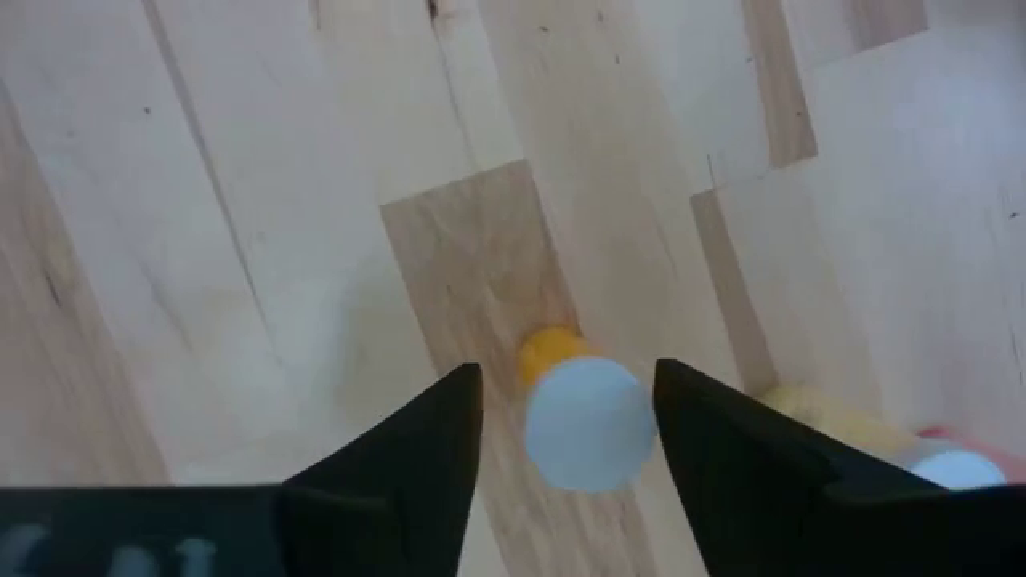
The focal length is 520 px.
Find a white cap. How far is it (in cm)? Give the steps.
Pixel: (589, 431)
Edges: (589, 358), (589, 491)
Span in pixels = 491 − 358 = 133 px
Physical span ≈ 2.7 cm
Distance = focal length × physical span / span in pixels = 520 × 2.7 / 133 = 10.6 cm
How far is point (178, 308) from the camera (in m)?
0.157
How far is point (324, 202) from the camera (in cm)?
15.7
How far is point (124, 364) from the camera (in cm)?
15.7
